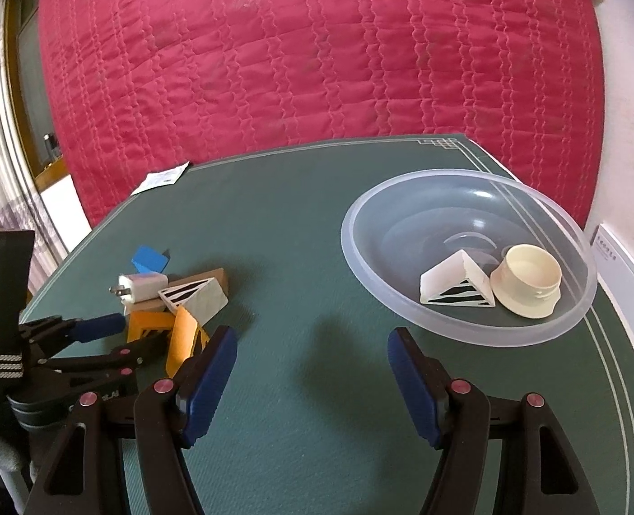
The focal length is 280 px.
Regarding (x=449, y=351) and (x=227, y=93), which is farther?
(x=227, y=93)

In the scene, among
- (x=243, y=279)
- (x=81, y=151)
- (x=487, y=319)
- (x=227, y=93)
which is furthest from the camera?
(x=81, y=151)

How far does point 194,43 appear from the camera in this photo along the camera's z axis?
0.441 metres

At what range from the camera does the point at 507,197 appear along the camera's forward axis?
24.8 centimetres

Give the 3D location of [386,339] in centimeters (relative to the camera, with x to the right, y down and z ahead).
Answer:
(4.6, 5.4, 17.5)

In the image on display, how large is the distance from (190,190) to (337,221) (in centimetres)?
32.6

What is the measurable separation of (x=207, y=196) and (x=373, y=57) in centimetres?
42.0

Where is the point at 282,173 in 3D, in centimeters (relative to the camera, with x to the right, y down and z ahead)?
(-5.7, -13.7, 44.1)

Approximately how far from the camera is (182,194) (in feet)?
1.544

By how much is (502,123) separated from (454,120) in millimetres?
123

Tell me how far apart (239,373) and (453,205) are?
262 millimetres

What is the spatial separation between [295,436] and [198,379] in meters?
0.086

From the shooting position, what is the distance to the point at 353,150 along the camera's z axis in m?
0.479

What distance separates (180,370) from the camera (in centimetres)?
8.1

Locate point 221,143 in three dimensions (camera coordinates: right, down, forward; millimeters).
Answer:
(-223, -267, 585)

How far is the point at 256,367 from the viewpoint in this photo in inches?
6.81

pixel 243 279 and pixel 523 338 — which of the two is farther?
pixel 243 279

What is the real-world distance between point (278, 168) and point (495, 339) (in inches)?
17.02

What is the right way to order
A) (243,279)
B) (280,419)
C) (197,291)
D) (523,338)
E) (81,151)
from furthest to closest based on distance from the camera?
(81,151), (243,279), (197,291), (280,419), (523,338)

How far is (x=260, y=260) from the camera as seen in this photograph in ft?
0.875

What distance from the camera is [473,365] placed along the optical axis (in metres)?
0.145

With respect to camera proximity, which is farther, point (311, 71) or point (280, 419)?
point (311, 71)

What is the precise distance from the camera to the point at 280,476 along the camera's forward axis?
0.371 feet
